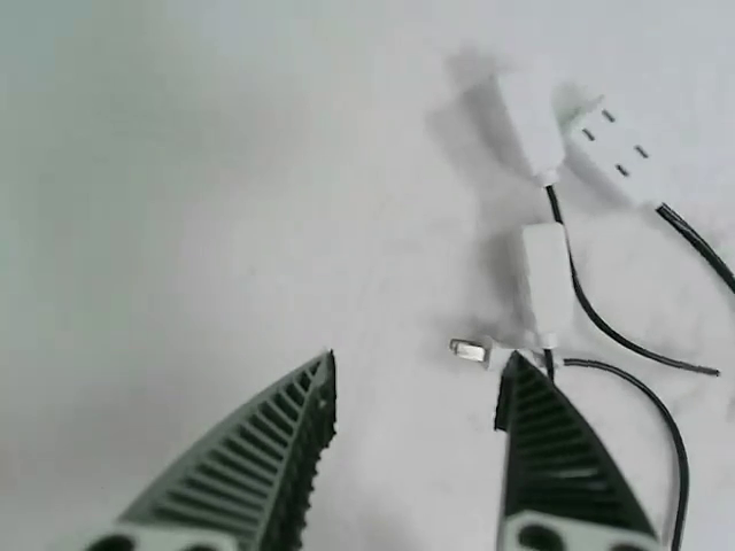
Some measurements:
Tell me the distance between the camera and the table at (172,172). Tell me briefly.
25.4 cm.
how far is the outlet socket at (616,149) from the table at (172,172) in real life
Tell me briefly.
About 20.6 cm.
At what distance from the camera does the outlet socket at (616,149) appear? Tell me briefly.
23.4 cm from the camera.
Distance, the spot at (567,144) to the spot at (535,458)? Answer in a sentence.
My estimate is 18.1 cm.
